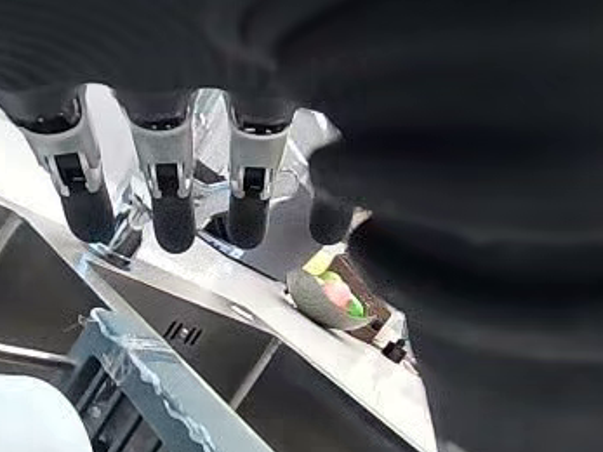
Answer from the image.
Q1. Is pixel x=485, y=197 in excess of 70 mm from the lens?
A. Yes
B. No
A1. B.

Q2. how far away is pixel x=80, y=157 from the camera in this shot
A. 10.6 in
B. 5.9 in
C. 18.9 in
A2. B.

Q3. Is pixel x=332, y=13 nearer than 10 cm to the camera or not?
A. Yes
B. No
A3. A.

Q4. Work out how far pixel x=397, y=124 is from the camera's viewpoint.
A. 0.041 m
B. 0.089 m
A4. A.

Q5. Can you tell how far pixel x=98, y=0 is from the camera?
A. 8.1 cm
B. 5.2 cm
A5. A.

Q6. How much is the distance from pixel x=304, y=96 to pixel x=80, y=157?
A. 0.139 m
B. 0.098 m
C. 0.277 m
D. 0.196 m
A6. B.

